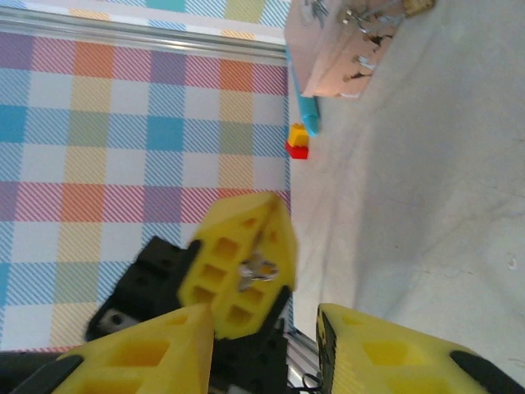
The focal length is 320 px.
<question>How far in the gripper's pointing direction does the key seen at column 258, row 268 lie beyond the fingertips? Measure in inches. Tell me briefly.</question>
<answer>Around 1.7 inches forward.</answer>
